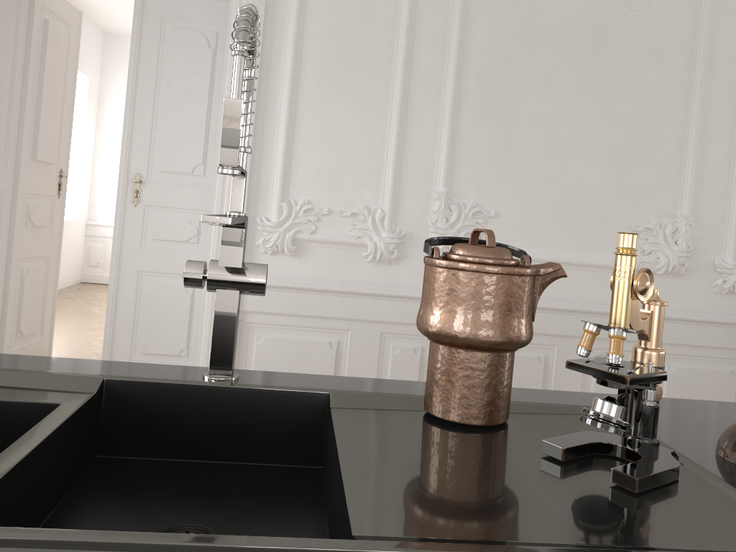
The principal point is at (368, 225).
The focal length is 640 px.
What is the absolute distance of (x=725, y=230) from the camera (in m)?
3.67

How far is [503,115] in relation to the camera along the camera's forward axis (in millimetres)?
3509

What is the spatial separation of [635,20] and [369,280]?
209 cm

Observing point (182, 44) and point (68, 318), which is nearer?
point (182, 44)

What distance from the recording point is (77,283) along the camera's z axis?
8159 mm

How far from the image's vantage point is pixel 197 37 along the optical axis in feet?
12.6

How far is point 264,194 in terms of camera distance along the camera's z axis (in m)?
3.37

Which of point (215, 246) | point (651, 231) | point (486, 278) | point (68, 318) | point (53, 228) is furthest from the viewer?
point (68, 318)

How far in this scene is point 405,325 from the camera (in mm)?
3459

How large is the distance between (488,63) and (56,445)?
3135 millimetres

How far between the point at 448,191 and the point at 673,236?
4.34ft

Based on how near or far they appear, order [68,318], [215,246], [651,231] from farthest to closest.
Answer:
1. [68,318]
2. [651,231]
3. [215,246]

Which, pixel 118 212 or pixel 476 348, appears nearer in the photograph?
pixel 476 348

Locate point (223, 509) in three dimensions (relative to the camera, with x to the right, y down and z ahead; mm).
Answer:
(-190, 372, 832)

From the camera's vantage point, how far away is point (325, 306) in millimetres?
3395

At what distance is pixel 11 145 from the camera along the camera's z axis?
3707 millimetres

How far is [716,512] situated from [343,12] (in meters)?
3.12

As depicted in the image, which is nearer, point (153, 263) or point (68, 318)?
point (153, 263)

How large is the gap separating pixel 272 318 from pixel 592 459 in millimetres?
2690

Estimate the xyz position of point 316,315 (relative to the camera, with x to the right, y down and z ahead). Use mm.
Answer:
(-274, 484, 3391)

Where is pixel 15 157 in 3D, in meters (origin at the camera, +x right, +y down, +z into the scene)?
(-2.10, -0.40, 3.78)

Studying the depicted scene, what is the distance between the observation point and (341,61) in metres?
3.40

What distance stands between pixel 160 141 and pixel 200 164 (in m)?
0.27
